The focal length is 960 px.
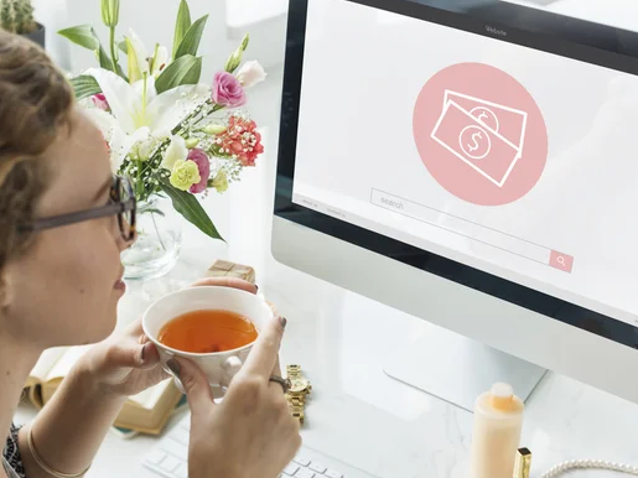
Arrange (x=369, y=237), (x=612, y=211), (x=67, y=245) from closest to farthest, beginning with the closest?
(x=67, y=245) → (x=612, y=211) → (x=369, y=237)

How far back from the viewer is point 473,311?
114 cm

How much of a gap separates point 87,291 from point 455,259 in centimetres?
47

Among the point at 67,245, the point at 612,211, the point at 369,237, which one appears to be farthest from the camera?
the point at 369,237

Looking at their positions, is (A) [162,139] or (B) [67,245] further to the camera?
(A) [162,139]

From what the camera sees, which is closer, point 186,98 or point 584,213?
point 584,213

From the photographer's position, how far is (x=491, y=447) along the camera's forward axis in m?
1.07

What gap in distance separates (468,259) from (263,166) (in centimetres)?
67

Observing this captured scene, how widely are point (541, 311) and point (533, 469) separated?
19 centimetres

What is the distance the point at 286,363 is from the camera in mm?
1270

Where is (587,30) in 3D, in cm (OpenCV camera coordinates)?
(26, -20, 94)

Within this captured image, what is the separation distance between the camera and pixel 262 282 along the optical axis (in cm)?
144

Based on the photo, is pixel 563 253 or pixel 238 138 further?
pixel 238 138

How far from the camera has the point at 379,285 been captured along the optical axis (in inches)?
47.6

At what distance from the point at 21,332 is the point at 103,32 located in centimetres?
148

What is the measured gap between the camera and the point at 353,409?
3.94 ft

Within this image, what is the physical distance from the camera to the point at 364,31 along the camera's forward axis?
1087 millimetres

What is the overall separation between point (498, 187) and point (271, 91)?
1087mm

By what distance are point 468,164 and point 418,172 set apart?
0.23ft

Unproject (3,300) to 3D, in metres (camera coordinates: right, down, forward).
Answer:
(-0.25, 0.05, 0.75)

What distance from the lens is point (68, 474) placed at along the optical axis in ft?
3.34

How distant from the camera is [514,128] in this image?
1.01m

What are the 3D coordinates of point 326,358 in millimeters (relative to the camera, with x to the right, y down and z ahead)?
(10, 160, 1284)
